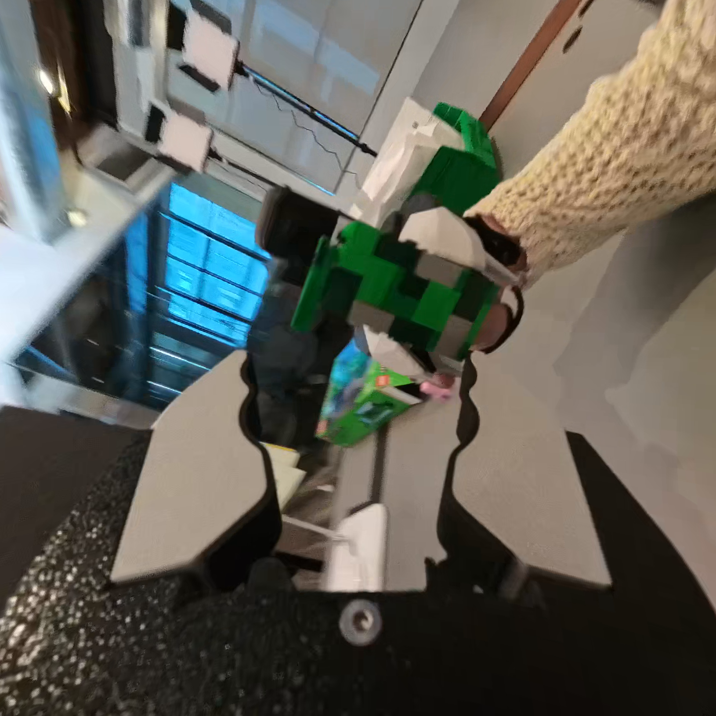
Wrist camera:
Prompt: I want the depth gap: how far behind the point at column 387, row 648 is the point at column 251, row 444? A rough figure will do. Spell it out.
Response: Four centimetres

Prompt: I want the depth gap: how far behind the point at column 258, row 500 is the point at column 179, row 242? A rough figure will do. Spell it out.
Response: Four hundred ninety-three centimetres

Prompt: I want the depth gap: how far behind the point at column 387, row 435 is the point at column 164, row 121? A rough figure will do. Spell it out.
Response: One hundred twenty centimetres

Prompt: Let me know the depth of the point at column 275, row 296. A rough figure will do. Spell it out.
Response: Four hundred forty-seven centimetres

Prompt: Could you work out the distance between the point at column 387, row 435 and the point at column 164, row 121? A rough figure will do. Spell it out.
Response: Two hundred six centimetres

